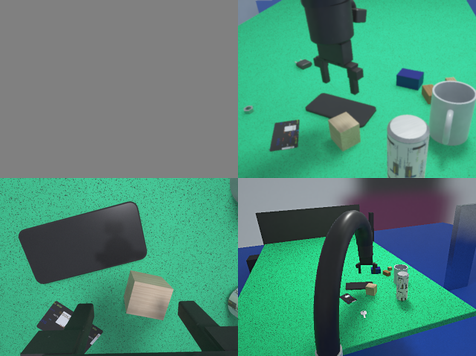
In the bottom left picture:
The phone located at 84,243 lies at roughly 19.2 cm from the camera.
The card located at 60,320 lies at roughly 22.6 cm from the camera.
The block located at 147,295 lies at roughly 17.2 cm from the camera.
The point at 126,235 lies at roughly 19.2 cm from the camera.
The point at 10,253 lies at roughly 20.1 cm from the camera.
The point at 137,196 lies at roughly 18.9 cm from the camera.
